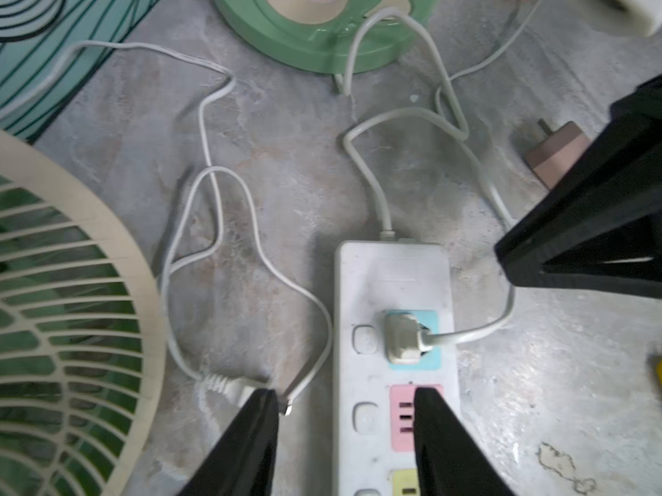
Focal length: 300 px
Question: left or right of the gripper, the plug at 405,347? Format: JSON
Answer: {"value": "right"}

Question: How much distance separates the camera from the plug at 405,347 (cm)? Format: JSON
Answer: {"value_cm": 18.4}

